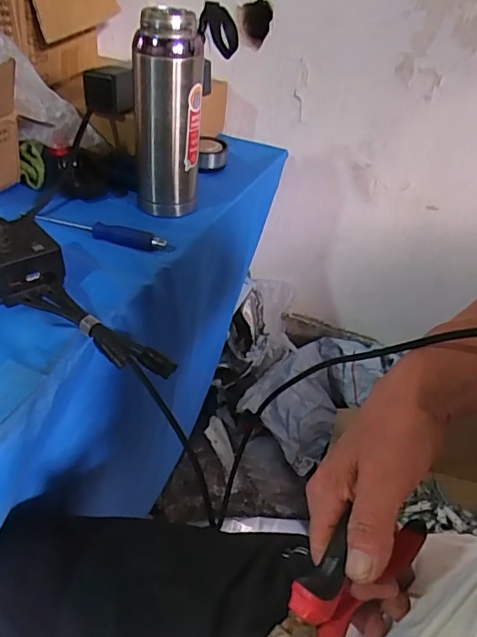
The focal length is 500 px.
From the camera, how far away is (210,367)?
775mm

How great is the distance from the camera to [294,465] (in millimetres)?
967

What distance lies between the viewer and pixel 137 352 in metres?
0.447

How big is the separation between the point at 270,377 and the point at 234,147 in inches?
17.20

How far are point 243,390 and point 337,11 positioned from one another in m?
0.673

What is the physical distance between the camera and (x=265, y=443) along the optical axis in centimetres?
98.3

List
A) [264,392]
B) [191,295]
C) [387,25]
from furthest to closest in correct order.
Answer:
[264,392] > [387,25] > [191,295]

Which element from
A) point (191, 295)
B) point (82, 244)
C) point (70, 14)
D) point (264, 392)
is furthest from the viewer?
point (264, 392)

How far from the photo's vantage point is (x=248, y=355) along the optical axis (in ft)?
3.322

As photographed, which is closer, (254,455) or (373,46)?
(373,46)

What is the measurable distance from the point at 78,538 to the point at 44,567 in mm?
38

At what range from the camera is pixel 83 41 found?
2.629 ft

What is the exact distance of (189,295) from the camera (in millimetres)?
646

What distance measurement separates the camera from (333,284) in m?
0.979

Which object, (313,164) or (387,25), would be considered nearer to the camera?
(387,25)

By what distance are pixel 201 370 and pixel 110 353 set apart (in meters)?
0.324

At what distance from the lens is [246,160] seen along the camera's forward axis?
2.741ft

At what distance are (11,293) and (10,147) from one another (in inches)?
10.49

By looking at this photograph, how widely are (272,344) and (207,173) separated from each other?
0.401 m

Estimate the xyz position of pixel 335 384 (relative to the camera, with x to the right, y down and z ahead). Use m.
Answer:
(0.196, 0.136, 1.023)

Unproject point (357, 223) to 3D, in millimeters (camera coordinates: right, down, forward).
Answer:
(210, -166, 906)

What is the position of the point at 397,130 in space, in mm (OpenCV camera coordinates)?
(242, -286, 792)

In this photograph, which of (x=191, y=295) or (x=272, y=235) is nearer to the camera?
(x=191, y=295)
